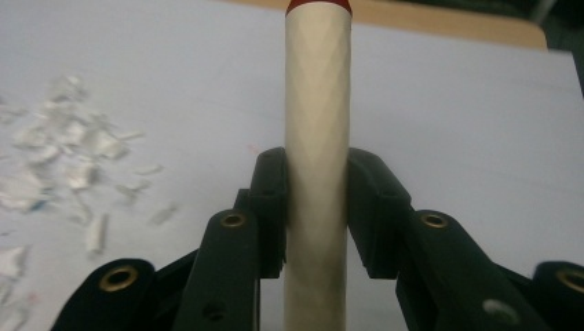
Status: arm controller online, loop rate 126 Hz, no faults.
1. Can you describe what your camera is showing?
My black gripper fingers are holding a cream-colored rod with a dark red end above a white surface, with a pile of small white scraps on the left.
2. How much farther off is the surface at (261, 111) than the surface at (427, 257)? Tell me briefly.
Something like 0.170m.
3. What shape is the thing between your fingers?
Long and cylindrical
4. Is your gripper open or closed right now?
Closed around an object
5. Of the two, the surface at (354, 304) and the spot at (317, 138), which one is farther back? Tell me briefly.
That would be the surface at (354, 304).
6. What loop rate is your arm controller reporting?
My arm controller is reporting a loop rate of 126 Hz.
